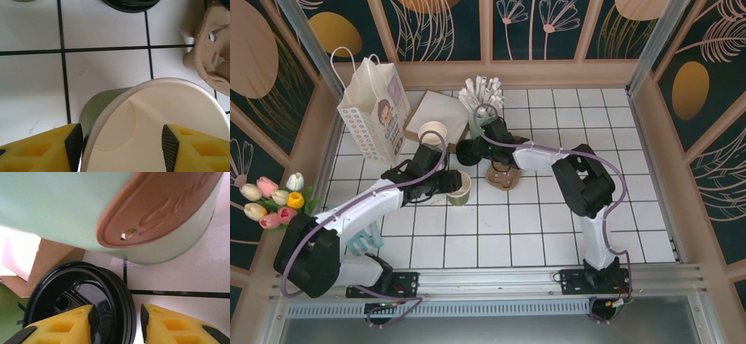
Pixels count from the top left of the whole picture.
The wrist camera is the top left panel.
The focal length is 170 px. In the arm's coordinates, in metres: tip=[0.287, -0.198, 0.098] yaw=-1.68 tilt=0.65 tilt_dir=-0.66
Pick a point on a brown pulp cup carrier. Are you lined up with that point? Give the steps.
Brown pulp cup carrier: at (228, 56)
Where the gripper would land if lowered straight down: (91, 110)
Offset right in the image ≈ 0.190 m
Offset up in the image ≈ 0.065 m
Image right, in the arm's axes = (cos(yaw), sin(yaw)) = (cos(-1.68), sin(-1.68)) = (-0.109, -0.994)
Image up, in the arm's axes = (-sin(yaw), cos(yaw)) = (0.994, -0.109)
Move = offset right · image right + offset up · image up = 0.190 · (-0.109, -0.994) + 0.065 · (0.994, -0.109) = (0.044, -0.196) m
New position = tip + move = (0.287, -0.198) + (0.044, -0.196) = (0.331, -0.394) m
Length of the move = √(0.044² + (-0.196)²) = 0.201 m
Lined up (within 0.02 m)? 0.201 ≥ 0.02, so no
